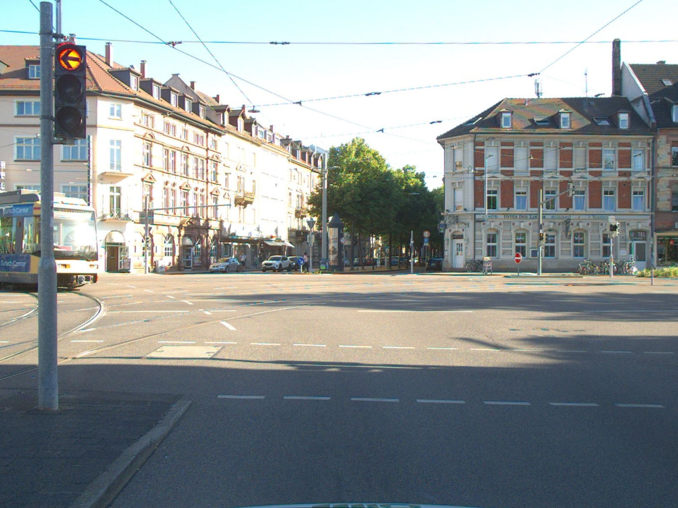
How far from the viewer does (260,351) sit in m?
9.87

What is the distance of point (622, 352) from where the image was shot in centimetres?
1063

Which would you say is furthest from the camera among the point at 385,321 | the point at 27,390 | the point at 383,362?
the point at 385,321

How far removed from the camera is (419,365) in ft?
29.6

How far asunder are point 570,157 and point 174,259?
3760 centimetres

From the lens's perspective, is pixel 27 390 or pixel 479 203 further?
pixel 479 203

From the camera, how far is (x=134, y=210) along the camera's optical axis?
194 ft

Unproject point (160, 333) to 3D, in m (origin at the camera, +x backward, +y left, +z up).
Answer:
(-11.82, 3.09, -1.32)

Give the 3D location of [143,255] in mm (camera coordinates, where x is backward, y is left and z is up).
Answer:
(-60272, 17324, -89)

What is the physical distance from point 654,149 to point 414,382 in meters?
57.6

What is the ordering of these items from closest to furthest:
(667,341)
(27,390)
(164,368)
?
(27,390)
(164,368)
(667,341)

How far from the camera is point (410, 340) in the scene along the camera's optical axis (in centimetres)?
1161

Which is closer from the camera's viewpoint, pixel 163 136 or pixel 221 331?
pixel 221 331

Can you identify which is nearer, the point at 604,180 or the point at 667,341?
the point at 667,341

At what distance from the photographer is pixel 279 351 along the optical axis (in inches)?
393

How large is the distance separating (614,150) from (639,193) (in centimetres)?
408

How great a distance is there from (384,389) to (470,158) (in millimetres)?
52339

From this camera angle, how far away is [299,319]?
1444cm

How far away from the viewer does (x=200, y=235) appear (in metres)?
71.9

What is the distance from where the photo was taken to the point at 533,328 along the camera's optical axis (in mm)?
13873

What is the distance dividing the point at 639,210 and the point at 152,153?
4289cm

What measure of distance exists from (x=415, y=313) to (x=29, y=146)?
5009cm

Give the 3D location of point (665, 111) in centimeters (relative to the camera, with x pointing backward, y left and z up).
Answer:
(-5913, -2807, 1166)
